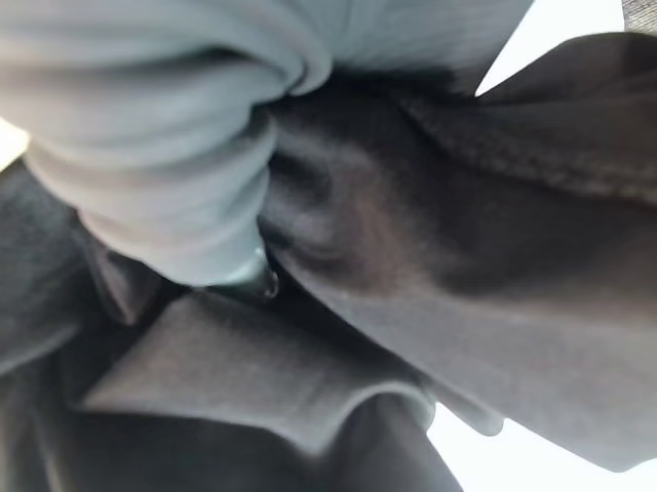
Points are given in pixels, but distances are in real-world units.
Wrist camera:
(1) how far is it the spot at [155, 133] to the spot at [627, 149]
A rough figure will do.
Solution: 6 centimeters
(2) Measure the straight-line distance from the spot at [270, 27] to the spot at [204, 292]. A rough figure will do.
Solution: 5 centimeters
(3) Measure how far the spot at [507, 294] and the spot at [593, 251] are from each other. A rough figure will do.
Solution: 1 centimeter
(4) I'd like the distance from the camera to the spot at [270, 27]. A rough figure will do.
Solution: 4 centimeters
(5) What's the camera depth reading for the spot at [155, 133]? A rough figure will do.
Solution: 4 centimeters
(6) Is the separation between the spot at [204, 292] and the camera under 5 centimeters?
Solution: No
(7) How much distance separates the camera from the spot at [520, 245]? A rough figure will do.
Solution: 4 centimeters
